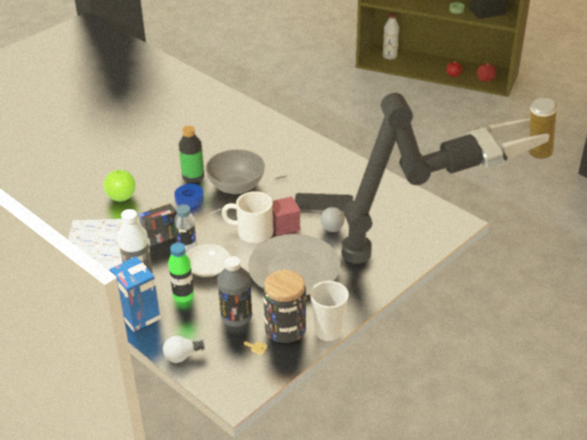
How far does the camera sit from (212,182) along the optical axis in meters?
2.298

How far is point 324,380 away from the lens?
107.07 inches

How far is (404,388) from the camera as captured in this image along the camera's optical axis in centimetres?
269.5

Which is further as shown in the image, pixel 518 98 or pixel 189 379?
pixel 518 98

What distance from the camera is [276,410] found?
103.92 inches

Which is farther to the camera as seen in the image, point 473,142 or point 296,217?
point 296,217

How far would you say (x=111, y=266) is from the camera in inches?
82.91

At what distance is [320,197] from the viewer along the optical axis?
2301mm

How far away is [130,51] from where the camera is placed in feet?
9.440

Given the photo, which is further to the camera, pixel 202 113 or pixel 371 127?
pixel 371 127

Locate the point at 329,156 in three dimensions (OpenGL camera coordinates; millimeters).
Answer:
(94, 165, -2446)

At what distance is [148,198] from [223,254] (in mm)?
301

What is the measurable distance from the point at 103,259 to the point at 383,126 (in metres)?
0.699

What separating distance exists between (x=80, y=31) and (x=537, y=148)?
1584 millimetres

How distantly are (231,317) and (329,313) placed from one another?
218 millimetres

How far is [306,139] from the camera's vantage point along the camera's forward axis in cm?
250.5

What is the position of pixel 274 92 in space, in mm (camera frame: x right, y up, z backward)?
(-78, 530, -3923)

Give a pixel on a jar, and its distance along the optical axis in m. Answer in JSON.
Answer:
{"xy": [284, 306], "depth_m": 1.870}
